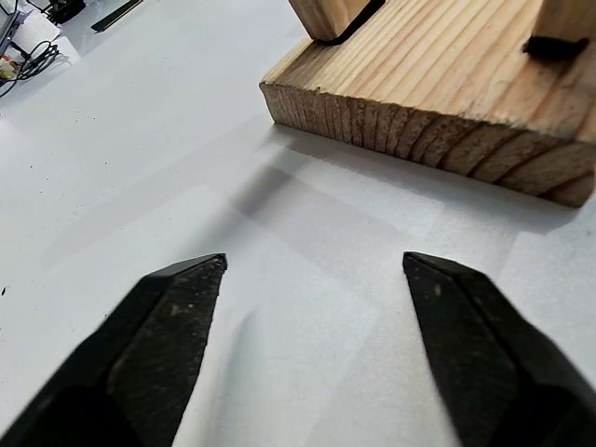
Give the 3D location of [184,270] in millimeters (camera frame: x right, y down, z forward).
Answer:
(-33, 8, 77)

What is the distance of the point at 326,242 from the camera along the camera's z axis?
11.4 centimetres

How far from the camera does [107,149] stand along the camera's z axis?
0.23 m

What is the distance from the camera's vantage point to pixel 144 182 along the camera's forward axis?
7.25 inches

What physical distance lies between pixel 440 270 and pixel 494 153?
55 mm

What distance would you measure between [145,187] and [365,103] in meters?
0.14

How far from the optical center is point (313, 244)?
115mm

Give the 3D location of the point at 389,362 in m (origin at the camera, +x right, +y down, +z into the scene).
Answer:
(0.025, 0.037, 0.085)

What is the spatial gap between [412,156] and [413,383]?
0.298 feet

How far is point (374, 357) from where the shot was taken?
87 millimetres

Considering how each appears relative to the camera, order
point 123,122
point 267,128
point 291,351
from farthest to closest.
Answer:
point 123,122 → point 267,128 → point 291,351

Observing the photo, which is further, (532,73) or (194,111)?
(194,111)

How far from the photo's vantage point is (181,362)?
69mm

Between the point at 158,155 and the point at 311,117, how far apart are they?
0.381 feet

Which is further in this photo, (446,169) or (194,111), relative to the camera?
(194,111)

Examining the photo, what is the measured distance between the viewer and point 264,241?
4.90 inches

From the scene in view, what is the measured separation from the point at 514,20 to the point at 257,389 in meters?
0.18

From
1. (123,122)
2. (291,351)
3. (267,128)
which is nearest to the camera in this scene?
(291,351)

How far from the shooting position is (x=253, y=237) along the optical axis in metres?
0.13

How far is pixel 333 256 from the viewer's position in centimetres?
10.9

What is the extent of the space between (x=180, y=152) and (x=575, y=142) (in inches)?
7.85

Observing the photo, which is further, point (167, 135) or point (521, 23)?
point (167, 135)

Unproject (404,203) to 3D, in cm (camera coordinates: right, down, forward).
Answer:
(4.0, -1.5, 11.4)
